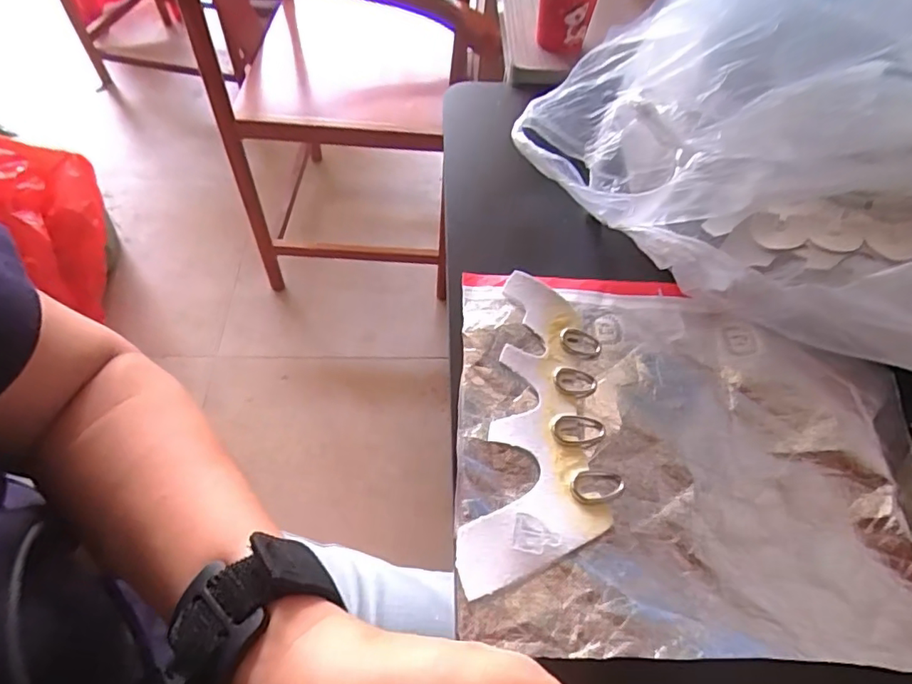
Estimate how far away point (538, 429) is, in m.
0.336
